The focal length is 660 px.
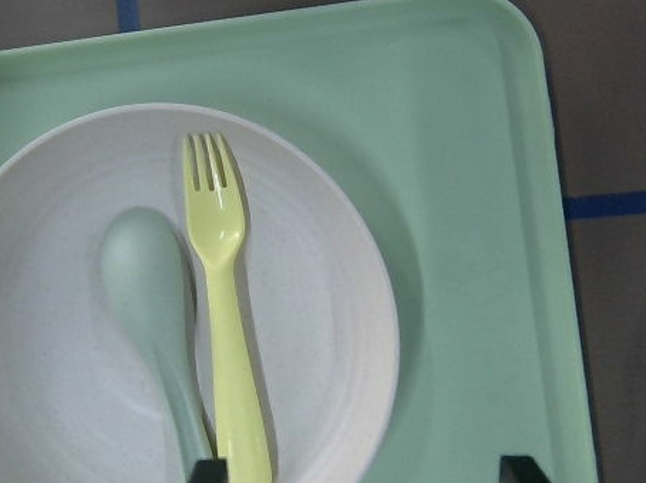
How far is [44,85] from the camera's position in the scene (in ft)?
0.991

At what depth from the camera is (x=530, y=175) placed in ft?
0.950

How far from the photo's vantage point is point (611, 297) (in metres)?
0.290

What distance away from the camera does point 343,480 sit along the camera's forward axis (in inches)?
10.76

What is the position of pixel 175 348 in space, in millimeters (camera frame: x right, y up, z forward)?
(-65, -47, 288)

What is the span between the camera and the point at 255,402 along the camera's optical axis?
0.285 m

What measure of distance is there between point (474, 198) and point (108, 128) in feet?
0.525

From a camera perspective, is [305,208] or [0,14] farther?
[0,14]

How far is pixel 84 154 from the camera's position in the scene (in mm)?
283

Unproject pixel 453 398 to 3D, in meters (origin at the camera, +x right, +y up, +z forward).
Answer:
(0.057, -0.069, 0.290)

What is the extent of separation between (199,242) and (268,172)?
0.139ft

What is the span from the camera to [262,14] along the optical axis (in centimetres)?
29.4

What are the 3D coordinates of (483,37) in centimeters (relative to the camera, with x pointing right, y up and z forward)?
(7.1, 9.0, 29.4)

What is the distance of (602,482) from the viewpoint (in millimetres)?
289

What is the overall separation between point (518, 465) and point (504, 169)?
174 mm

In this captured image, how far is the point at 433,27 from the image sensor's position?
295 mm

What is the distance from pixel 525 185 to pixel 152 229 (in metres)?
0.164

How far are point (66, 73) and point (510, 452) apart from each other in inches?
10.30

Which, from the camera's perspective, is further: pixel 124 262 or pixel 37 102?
pixel 37 102

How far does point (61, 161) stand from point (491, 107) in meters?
0.188
